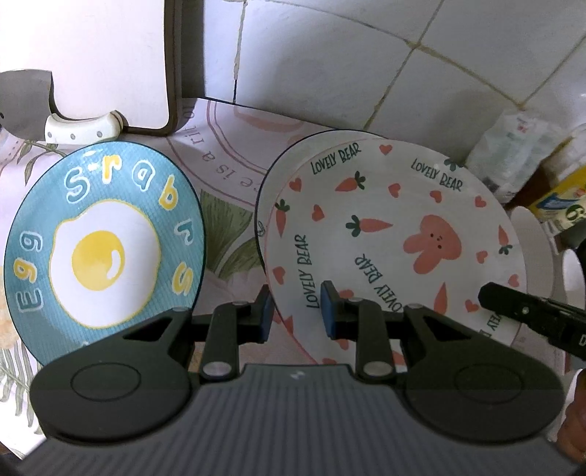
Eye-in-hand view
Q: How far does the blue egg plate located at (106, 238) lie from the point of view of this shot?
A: about 18.3 centimeters
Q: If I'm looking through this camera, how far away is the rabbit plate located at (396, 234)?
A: about 18.8 centimeters
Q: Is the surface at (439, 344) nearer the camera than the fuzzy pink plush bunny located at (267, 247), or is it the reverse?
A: no fuzzy pink plush bunny visible
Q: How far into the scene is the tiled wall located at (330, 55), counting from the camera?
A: about 21.2 centimeters
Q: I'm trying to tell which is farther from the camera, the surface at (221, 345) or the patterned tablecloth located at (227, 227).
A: the patterned tablecloth located at (227, 227)
